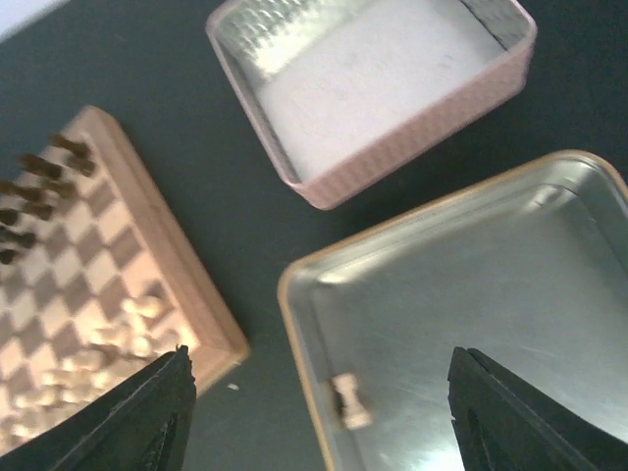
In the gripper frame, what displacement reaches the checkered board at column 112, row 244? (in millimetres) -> Move 174 millimetres to the left, 76 millimetres down and 213 millimetres forward.
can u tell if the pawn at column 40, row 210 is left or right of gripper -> Pretty sure it's left.
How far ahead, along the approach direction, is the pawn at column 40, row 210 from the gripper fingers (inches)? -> I'd say 9.7 inches.
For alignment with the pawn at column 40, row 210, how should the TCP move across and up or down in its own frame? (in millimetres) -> To line the gripper up with the pawn at column 40, row 210 in its own frame, it should move 254 millimetres to the left and 59 millimetres down.
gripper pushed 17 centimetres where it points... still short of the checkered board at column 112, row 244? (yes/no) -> Yes
